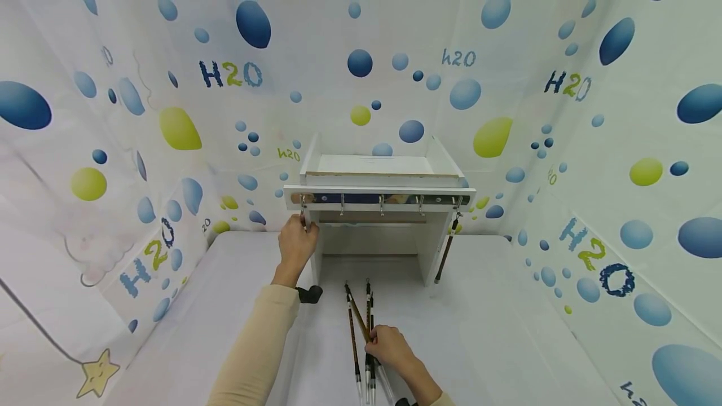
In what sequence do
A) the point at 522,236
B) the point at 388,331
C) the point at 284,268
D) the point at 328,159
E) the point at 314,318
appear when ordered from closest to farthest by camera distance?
the point at 284,268 < the point at 388,331 < the point at 314,318 < the point at 328,159 < the point at 522,236

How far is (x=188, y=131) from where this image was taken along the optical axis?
694 millimetres

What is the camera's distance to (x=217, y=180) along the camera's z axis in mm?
812

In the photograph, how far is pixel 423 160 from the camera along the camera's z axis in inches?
30.04

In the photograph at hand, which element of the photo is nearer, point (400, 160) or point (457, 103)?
point (457, 103)

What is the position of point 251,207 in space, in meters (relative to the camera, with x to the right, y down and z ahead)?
(-0.376, 0.020, 0.864)

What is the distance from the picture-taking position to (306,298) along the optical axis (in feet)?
1.660

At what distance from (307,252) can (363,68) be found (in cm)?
47.0

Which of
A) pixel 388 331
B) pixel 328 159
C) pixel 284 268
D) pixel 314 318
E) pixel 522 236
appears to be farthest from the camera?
pixel 522 236

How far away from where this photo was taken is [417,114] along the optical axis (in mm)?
696

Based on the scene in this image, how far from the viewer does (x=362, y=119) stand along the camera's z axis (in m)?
0.700

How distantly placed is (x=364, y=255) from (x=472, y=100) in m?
0.564

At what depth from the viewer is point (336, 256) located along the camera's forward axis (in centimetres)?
83.5

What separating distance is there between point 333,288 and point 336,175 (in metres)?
0.382

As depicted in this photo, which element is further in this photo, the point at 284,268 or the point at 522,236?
the point at 522,236

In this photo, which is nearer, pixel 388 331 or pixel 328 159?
pixel 388 331

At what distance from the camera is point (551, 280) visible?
0.746 metres

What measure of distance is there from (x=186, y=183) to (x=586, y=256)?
1.035 m

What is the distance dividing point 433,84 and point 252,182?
565 mm

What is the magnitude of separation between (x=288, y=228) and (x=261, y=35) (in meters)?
0.454

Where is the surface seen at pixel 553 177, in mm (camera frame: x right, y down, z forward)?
(494, -73, 724)

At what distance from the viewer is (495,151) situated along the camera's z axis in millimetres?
788

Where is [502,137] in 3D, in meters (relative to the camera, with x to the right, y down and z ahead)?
(0.374, -0.200, 0.757)
